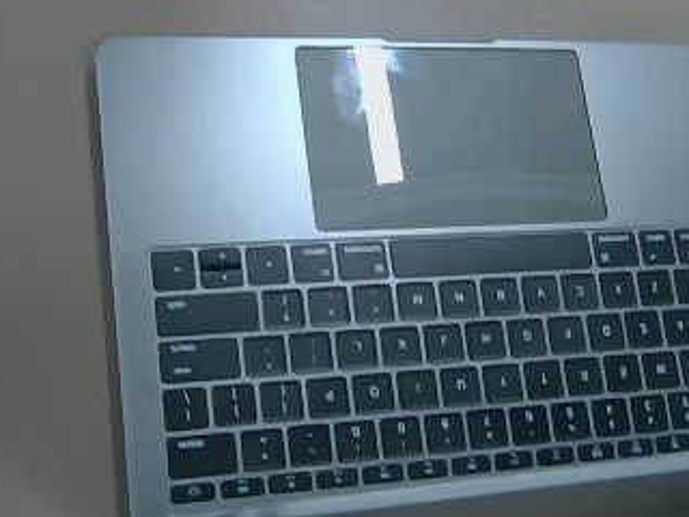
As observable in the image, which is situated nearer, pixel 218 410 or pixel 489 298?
pixel 218 410

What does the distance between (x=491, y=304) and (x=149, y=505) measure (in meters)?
0.166

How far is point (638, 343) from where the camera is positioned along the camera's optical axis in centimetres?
44.4

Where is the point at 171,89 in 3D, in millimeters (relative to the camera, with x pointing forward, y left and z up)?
(419, 72, 70)

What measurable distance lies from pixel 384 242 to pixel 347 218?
18mm

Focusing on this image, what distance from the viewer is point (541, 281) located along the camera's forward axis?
43.9 cm

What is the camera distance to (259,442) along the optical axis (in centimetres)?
38.4

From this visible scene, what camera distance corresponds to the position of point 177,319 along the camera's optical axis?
1.279 ft

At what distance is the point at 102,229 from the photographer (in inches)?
15.70

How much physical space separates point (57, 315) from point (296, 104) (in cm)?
13.5

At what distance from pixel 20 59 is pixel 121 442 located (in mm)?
163

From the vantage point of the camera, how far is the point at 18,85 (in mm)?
407

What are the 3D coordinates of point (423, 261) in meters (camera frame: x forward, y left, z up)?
(0.426, -0.033, -0.002)

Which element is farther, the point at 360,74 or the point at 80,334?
the point at 360,74

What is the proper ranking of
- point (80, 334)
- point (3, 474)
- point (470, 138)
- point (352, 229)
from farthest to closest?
1. point (470, 138)
2. point (352, 229)
3. point (80, 334)
4. point (3, 474)

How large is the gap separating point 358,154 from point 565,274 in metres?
0.105

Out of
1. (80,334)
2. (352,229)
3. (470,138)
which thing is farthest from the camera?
(470,138)

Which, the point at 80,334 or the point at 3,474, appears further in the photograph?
the point at 80,334

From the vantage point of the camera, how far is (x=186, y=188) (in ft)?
1.337

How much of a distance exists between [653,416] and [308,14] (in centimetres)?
23.3

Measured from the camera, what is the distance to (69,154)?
404 mm

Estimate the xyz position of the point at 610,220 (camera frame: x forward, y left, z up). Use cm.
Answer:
(45.9, -11.9, 1.7)

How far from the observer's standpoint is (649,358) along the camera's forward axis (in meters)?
0.443
